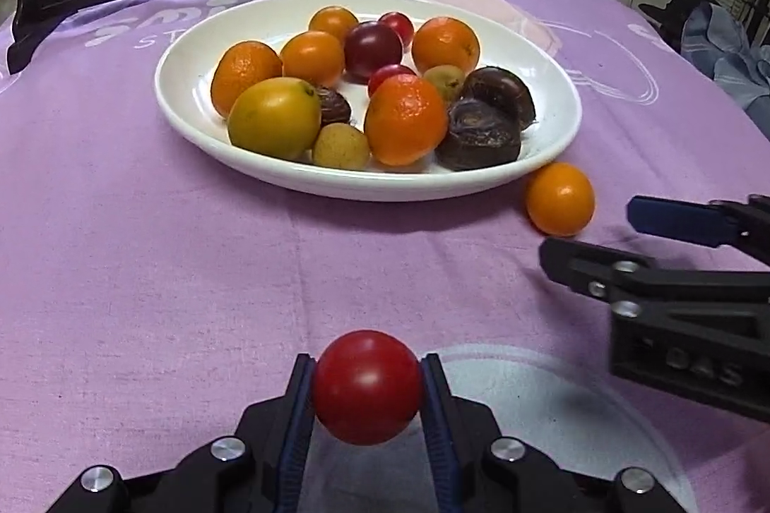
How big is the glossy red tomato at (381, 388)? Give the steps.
True span ≈ 2.9 cm
Opposite edges: (311, 388), (422, 388)
Span in pixels = 422 - 311 = 111 px
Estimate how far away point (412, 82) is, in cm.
18.5
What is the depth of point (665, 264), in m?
0.196
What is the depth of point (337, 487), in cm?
12.5
